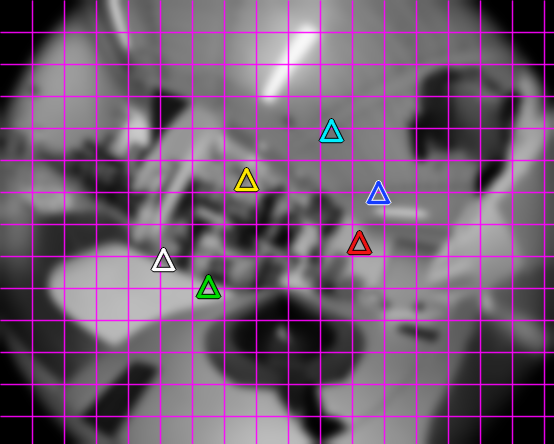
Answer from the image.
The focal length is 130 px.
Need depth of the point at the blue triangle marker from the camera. 2.40 metres
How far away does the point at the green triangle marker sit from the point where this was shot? 0.34 metres
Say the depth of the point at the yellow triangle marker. 5.12 metres
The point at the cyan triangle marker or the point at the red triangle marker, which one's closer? The point at the cyan triangle marker
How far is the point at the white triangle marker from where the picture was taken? 0.32 metres
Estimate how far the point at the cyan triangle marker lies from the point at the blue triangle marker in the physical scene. 1.70 metres
